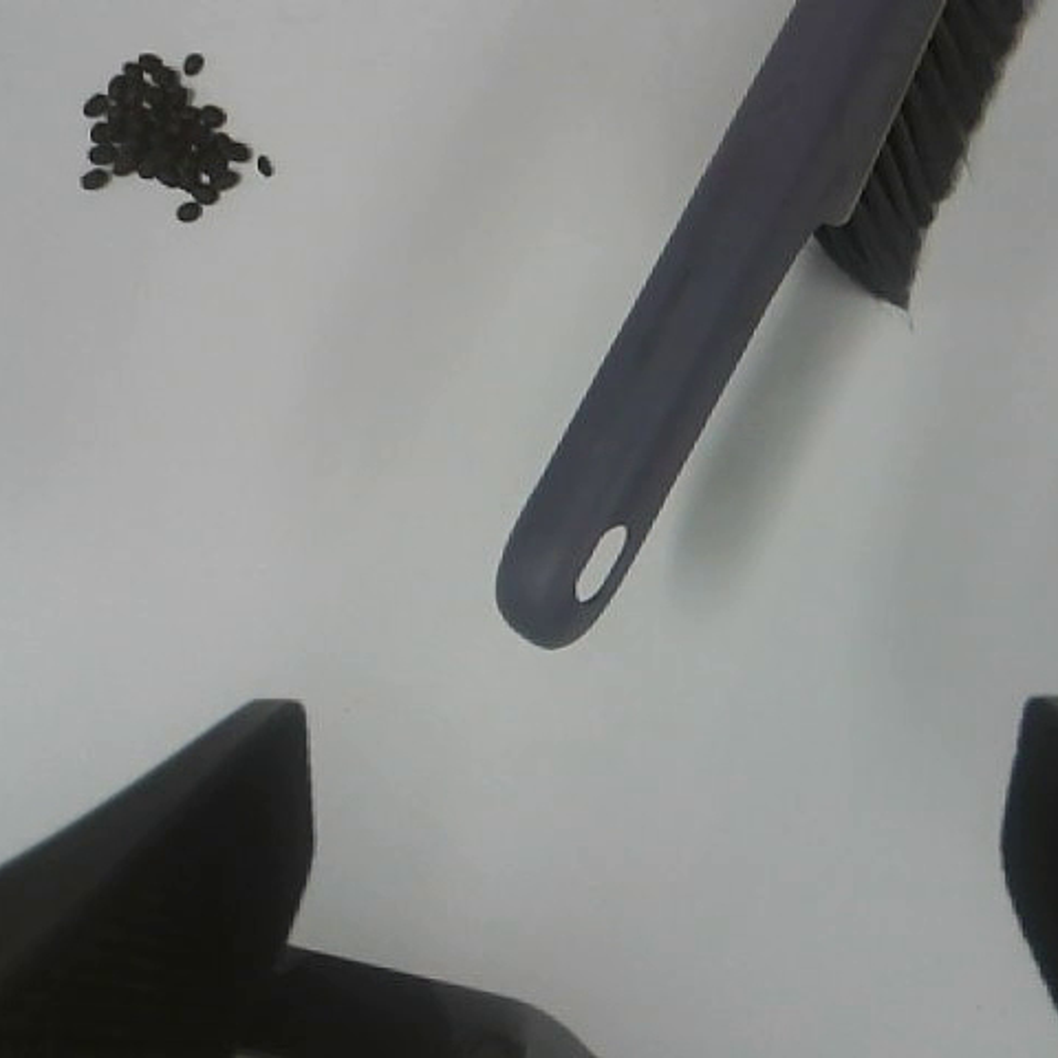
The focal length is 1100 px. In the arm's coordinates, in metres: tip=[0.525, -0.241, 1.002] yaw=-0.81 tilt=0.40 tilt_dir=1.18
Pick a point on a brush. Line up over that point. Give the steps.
Brush: pixel (843, 148)
Where the gripper would land: (768, 577)
Offset right in the image ~ 0.022 m
Offset up in the image ~ 0.123 m
Image right, in the arm's axes = (cos(yaw), sin(yaw)) = (cos(-0.81), sin(-0.81)) = (0.689, -0.724)
Image up, in the arm's axes = (-sin(yaw), cos(yaw)) = (0.724, 0.689)
Move = offset right * image right + offset up * image up = 0.022 * (0.689, -0.724) + 0.123 * (0.724, 0.689) = (0.104, 0.069) m
Target = tip + move = (0.525, -0.241) + (0.104, 0.069) = (0.629, -0.172) m
Length of the move = sqrt(0.104**2 + 0.069**2) = 0.125 m
Lined up already (within 0.02 m)? 0.125 >= 0.02, so no
